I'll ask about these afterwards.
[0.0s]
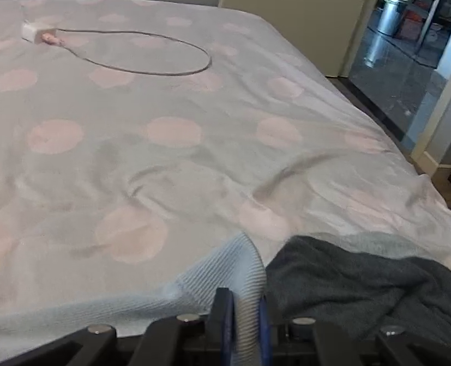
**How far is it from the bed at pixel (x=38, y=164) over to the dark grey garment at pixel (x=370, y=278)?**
My estimate is 0.367 meters.

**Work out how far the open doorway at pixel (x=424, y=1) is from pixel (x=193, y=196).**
I'd say 3.880 meters.

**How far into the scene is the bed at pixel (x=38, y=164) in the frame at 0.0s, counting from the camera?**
Close to 0.414 meters.

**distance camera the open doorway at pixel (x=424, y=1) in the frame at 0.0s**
Estimated at 3.284 meters.

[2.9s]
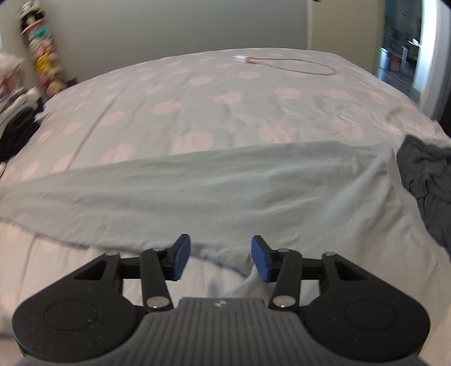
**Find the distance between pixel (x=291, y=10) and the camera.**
The depth is 1.267 meters.

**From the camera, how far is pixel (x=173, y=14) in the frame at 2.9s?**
I'd estimate 1.293 meters.

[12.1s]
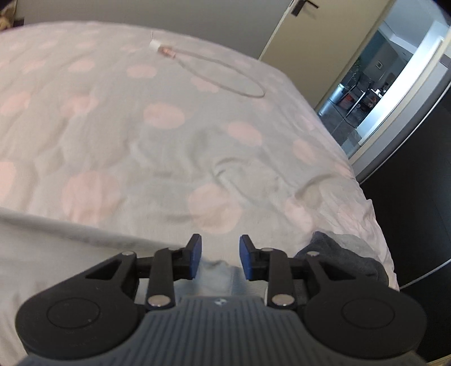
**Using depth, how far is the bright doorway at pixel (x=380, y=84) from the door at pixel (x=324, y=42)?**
2.399 meters or so.

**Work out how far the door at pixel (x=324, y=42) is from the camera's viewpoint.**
Roughly 1.251 meters.

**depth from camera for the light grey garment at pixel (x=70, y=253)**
About 0.155 meters.

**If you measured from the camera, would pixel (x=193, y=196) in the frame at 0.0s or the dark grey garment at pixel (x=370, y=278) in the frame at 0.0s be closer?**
That would be the dark grey garment at pixel (x=370, y=278) in the frame at 0.0s.

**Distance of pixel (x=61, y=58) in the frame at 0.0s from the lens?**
Maybe 0.628 meters.

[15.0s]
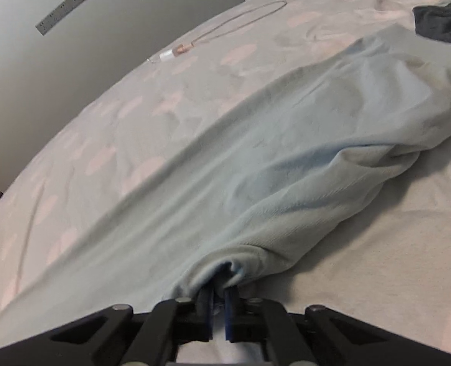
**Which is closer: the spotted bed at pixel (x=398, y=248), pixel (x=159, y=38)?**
The spotted bed at pixel (x=398, y=248) is closer to the camera.

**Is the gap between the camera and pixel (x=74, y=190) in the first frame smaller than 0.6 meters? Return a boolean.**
true

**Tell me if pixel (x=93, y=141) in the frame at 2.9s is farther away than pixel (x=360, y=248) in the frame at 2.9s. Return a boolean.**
true

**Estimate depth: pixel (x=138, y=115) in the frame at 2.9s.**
About 0.471 meters from the camera.

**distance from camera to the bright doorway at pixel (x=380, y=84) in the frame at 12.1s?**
2.542 meters.

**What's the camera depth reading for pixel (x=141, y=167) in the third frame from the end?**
Its depth is about 0.330 meters.

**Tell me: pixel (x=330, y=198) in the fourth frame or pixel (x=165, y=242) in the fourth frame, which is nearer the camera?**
Pixel (x=330, y=198) in the fourth frame, by the look of it.

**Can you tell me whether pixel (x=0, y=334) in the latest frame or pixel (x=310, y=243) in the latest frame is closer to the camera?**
Pixel (x=310, y=243) in the latest frame, by the look of it.

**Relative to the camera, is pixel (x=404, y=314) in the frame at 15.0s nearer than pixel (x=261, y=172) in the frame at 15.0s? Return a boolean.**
true

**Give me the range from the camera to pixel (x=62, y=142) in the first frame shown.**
Approximately 0.451 meters.

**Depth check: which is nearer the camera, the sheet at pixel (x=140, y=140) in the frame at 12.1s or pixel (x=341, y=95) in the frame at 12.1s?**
I'd say the sheet at pixel (x=140, y=140) in the frame at 12.1s.

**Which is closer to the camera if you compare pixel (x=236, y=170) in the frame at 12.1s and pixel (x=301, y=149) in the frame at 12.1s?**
That would be pixel (x=236, y=170) in the frame at 12.1s.

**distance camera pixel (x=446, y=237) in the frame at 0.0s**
Depth: 0.459 meters.

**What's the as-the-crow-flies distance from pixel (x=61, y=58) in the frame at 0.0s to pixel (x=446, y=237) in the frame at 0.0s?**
Best guess: 0.647 meters.

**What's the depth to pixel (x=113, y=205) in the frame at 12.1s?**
I'd say 0.203 meters.

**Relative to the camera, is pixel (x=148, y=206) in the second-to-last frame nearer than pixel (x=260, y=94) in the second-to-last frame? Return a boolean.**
true

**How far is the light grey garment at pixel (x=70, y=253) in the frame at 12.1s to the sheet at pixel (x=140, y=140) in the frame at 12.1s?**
roughly 0.175 meters

